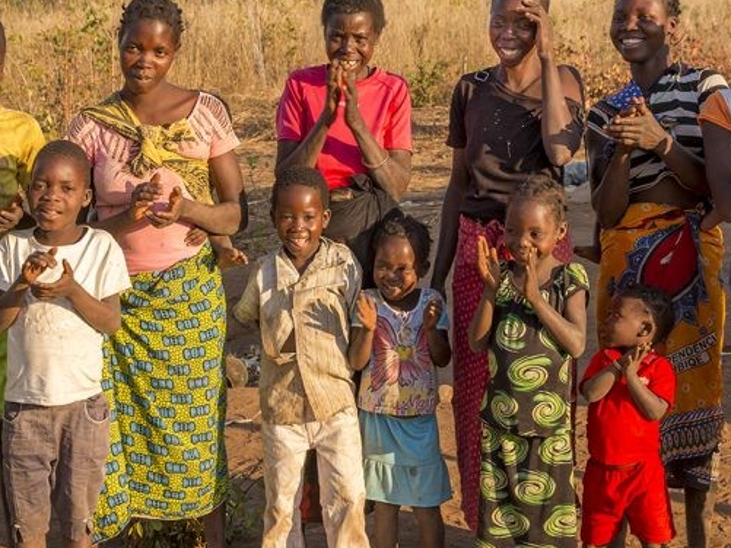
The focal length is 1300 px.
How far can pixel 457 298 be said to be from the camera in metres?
3.94

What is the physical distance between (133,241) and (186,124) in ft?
1.23

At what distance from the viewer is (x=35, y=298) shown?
3563 mm

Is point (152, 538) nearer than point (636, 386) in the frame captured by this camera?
No

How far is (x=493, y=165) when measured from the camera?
12.6ft

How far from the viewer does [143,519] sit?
416 centimetres

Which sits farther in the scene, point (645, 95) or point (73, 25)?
point (73, 25)

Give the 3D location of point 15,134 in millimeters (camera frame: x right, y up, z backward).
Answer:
(-1012, 402, -3813)

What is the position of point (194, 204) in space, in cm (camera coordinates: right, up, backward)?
(-49, 20, -374)

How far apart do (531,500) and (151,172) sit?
144 cm

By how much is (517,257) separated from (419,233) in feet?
1.17

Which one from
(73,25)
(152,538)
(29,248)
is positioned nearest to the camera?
(29,248)

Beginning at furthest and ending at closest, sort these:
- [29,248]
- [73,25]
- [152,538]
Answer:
1. [73,25]
2. [152,538]
3. [29,248]

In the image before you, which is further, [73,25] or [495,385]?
[73,25]

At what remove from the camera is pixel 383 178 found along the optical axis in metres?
3.91

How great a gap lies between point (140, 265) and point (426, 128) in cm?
982

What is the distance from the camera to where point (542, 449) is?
3653mm

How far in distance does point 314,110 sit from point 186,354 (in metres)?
0.84

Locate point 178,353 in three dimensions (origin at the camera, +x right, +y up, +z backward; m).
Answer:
(-0.56, -0.24, -3.92)

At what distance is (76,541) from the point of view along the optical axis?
3725 millimetres

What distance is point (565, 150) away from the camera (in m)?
3.74

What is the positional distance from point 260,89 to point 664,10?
11.0 metres

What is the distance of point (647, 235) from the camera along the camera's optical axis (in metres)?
3.80
